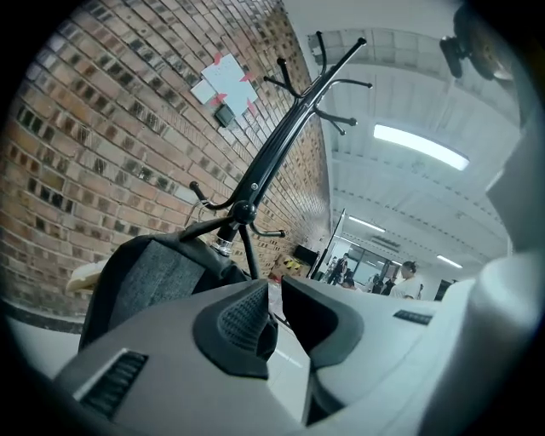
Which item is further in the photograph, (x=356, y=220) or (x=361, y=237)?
(x=361, y=237)

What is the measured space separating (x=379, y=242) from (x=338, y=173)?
114.66 inches

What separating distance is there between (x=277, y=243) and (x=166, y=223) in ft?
3.959

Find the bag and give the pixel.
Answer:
(153,281)

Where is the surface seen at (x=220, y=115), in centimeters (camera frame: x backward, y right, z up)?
(-48.9, -24.8, 48.4)

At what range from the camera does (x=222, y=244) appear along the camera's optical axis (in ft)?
0.727

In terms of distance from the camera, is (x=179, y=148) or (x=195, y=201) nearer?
(x=179, y=148)

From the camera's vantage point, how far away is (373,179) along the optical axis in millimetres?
2144

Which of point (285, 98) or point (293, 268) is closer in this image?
point (285, 98)

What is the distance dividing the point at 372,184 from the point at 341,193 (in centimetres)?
94.1

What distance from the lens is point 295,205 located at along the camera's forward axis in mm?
1531

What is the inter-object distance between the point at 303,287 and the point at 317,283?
1.2cm

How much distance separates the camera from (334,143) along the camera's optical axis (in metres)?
1.936

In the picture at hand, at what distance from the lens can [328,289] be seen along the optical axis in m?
0.078

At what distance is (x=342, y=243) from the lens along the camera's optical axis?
3.883 m

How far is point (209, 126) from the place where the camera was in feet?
1.570

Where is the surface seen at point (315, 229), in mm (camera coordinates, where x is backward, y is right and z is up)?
(-2940, 996, -293)

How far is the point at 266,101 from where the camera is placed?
642 mm
